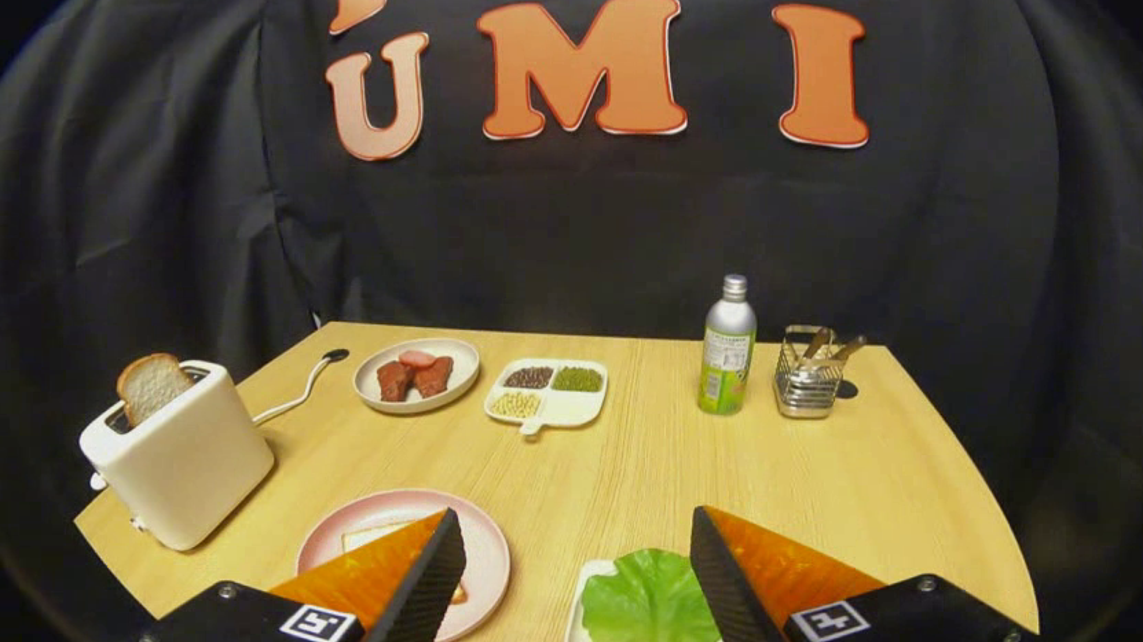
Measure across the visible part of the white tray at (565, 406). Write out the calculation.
True span ≈ 16.7 cm
Edge pixels: (486, 396), (604, 396)
Span in pixels = 604 − 486 = 118 px
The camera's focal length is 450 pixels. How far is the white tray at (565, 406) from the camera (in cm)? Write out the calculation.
Distance from the camera = focal length × true span / span in pixels = 450 × 16.7 / 118 = 63.7 cm
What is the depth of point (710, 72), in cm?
62.3
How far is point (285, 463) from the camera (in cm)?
47.7
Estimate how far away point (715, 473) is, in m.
0.46
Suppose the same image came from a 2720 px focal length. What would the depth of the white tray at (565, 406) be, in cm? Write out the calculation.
Distance from the camera = focal length × true span / span in pixels = 2720 × 16.7 / 118 = 384.9 cm
